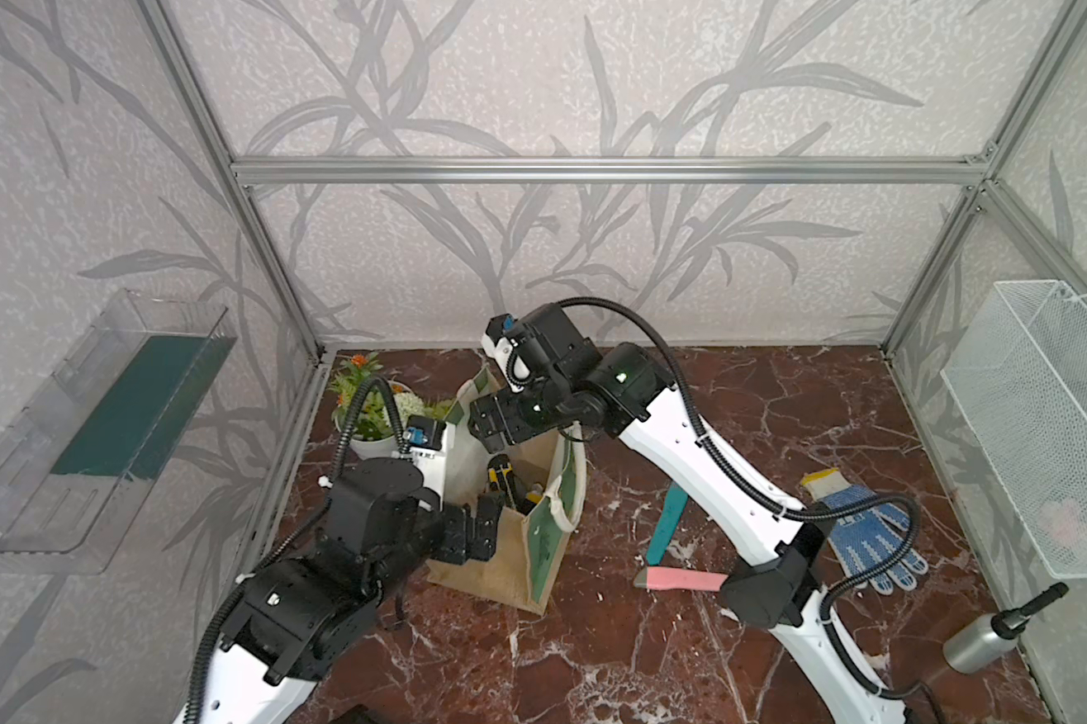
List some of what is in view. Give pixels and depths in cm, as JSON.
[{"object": "yellow black utility knife", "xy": [500, 470], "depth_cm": 99.0}]
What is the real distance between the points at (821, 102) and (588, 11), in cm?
37.0
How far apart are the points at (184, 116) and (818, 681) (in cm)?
110.1
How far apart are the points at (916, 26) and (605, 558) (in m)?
0.871
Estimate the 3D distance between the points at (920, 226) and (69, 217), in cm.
123.9
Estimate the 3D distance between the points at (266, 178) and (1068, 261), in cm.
118.2
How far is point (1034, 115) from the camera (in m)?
0.879
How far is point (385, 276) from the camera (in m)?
1.141
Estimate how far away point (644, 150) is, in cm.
96.1
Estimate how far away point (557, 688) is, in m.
0.825
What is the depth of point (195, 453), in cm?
91.9
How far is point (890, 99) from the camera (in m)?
0.904
